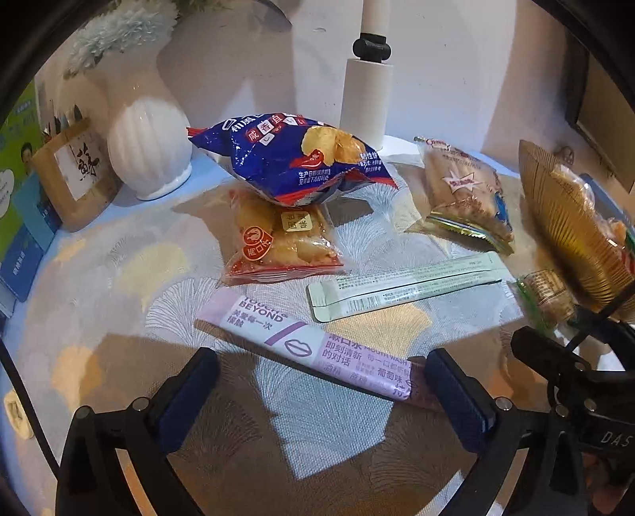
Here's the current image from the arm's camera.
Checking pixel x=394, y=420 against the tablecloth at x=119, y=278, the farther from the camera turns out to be the tablecloth at x=119, y=278.
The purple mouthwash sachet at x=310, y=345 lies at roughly 10 centimetres from the camera.
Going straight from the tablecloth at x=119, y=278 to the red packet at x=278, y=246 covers 12 centimetres.
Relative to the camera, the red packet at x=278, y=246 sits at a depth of 12 centimetres.
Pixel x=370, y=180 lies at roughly 12 centimetres from the camera.
